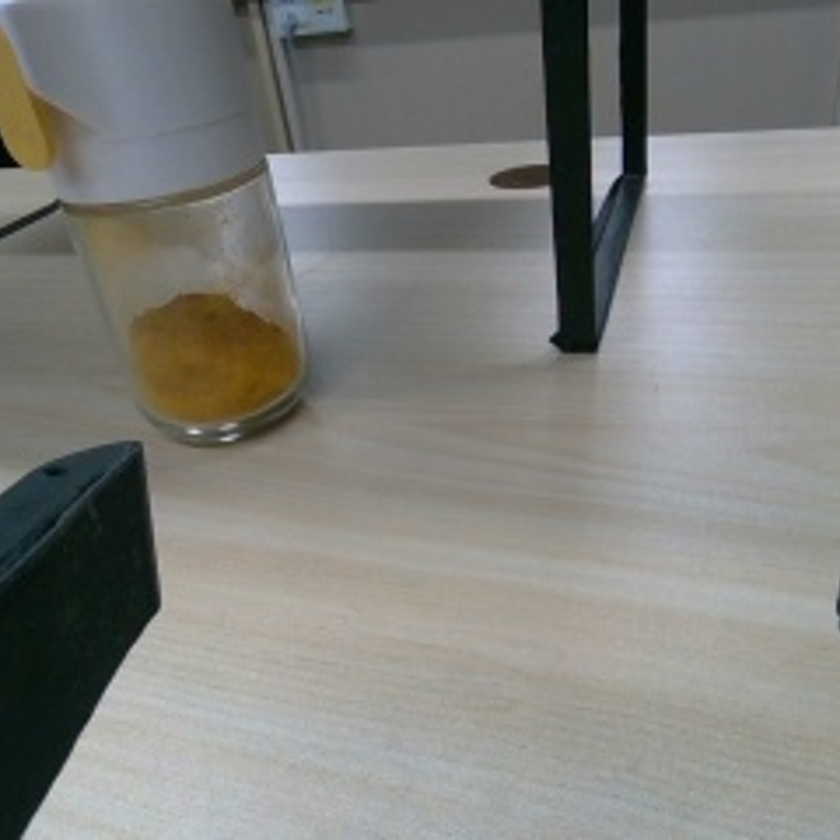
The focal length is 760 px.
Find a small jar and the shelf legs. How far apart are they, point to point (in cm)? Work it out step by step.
Small jar: at (159, 229), depth ≈ 25.7 cm
Shelf legs: at (582, 180), depth ≈ 27.9 cm
Gap in the image plane ≈ 15.0 cm
Depth gap = 27.9 - 25.7 = 2.2 cm
Distance = √(gap in the image plane² + depth gap²) = √(15.0² + 2.2²) = 15.2 cm
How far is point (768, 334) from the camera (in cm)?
31.6
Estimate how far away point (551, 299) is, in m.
0.367
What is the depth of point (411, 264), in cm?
42.6
